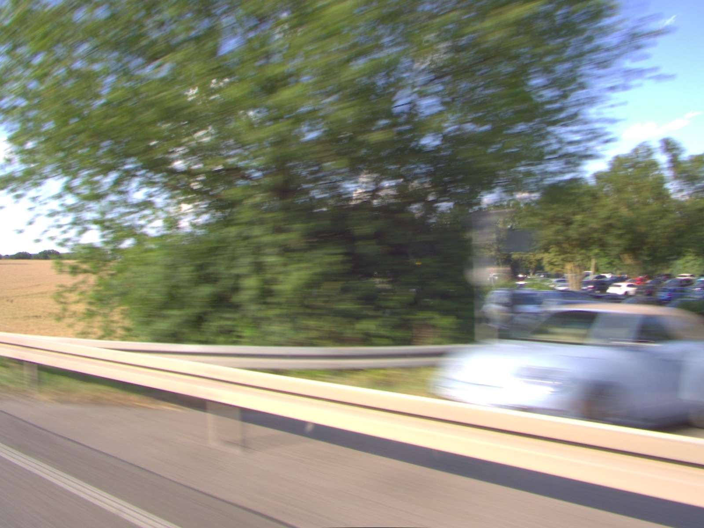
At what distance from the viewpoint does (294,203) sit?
7582mm

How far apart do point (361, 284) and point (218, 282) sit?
3.12m

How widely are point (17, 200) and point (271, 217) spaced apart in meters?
6.98

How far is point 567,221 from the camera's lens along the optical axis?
29065 millimetres

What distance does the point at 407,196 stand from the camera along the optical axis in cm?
857

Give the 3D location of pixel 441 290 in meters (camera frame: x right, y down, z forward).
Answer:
(1.87, 0.54, 8.90)

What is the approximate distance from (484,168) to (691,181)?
23149mm

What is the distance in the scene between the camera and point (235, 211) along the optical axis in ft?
29.3

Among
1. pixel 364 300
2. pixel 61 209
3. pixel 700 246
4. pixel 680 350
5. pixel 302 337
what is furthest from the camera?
pixel 700 246

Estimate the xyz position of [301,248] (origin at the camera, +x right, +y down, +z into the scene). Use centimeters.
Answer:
(-105, -30, 911)

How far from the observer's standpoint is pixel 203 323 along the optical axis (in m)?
8.59

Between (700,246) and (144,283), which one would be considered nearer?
(144,283)

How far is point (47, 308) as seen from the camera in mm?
38745

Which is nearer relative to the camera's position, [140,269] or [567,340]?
[567,340]

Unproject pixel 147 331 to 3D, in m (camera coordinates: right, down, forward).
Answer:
(-3.87, 1.23, 8.37)

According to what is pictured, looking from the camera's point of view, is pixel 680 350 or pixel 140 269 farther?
pixel 140 269

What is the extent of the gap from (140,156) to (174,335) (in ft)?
10.7

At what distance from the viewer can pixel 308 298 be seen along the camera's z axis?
26.1 ft

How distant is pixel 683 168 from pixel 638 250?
6.27 meters

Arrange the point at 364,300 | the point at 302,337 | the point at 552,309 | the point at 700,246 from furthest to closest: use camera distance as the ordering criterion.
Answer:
1. the point at 700,246
2. the point at 364,300
3. the point at 302,337
4. the point at 552,309

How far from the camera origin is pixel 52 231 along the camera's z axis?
12012 mm

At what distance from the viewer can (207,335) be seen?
8.55m

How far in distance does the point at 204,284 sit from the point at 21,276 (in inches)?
3320
